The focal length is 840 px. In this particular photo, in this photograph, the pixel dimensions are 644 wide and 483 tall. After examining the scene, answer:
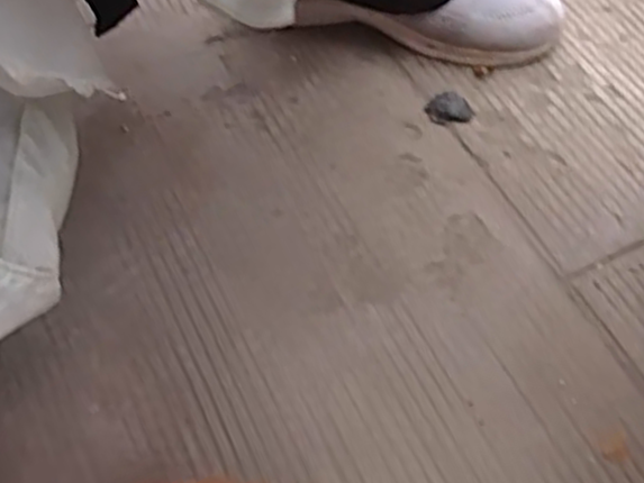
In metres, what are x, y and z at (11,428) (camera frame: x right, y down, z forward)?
(-0.176, 0.106, 0.482)

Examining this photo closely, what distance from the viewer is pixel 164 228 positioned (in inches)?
22.07

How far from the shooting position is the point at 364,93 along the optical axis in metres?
0.63

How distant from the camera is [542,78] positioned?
63.1 cm

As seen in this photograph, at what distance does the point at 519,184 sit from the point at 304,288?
0.544 ft

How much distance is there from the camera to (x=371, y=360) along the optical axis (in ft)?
1.63

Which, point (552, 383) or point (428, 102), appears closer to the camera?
point (552, 383)

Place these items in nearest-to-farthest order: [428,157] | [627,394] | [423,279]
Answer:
[627,394], [423,279], [428,157]

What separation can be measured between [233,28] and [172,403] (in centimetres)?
32.3

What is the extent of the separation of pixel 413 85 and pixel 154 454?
12.86 inches

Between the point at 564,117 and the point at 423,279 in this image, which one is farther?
the point at 564,117

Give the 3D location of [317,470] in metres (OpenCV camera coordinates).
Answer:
(-0.002, 0.125, 0.460)

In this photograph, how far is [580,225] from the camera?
549mm

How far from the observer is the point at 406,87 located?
2.065ft

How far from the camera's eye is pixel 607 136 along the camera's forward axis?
0.59m

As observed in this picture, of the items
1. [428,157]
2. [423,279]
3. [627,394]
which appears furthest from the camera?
[428,157]

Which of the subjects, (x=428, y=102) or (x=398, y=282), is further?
(x=428, y=102)

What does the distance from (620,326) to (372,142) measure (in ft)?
0.69

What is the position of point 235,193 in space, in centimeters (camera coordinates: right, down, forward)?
(-5.9, -3.3, 57.6)

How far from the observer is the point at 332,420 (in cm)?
47.5

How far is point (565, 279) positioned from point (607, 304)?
0.03 meters

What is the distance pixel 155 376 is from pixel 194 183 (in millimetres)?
150

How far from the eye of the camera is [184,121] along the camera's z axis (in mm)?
621
